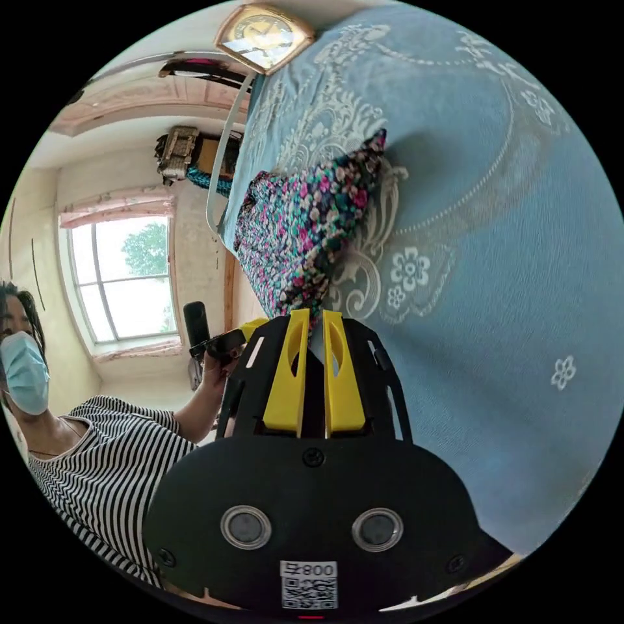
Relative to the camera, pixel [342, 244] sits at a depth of 21.3 centimetres.
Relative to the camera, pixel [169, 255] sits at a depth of 252.8 centimetres.
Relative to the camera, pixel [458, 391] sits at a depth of 13.1 centimetres.
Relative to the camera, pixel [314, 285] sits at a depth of 24.9 centimetres.
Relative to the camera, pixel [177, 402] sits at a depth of 314.5 centimetres.
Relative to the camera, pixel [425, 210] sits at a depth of 13.4 centimetres.
